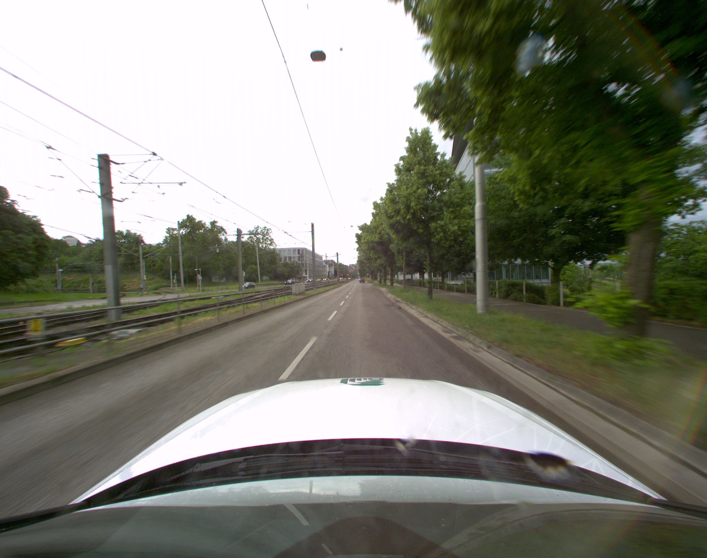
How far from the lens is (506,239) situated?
14521 millimetres

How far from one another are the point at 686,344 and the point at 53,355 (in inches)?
503

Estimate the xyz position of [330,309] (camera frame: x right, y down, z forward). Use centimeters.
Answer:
(-140, 158, 1310)

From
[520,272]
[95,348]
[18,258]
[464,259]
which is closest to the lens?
[95,348]

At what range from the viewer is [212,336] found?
7306 mm

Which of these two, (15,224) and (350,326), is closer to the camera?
(350,326)

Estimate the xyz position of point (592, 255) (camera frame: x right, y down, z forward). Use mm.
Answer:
(12044, -1111, 13595)

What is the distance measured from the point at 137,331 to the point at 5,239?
1472 inches

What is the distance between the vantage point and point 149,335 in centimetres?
708

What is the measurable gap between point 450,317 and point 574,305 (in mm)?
4327

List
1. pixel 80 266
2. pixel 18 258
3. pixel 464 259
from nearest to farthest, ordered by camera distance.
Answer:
pixel 464 259, pixel 18 258, pixel 80 266

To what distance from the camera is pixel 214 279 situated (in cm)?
6882

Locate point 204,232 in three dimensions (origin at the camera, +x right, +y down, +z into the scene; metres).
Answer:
(-33.56, -9.70, 57.71)

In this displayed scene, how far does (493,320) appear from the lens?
7.86m

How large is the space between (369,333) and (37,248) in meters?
46.2

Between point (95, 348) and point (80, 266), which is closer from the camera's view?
point (95, 348)

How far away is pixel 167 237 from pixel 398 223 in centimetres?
6587

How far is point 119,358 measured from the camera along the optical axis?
197 inches

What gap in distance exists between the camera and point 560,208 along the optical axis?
11.8 m

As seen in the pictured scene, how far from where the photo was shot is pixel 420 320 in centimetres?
943

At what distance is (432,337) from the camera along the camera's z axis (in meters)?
6.65

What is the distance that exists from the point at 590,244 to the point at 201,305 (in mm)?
24703
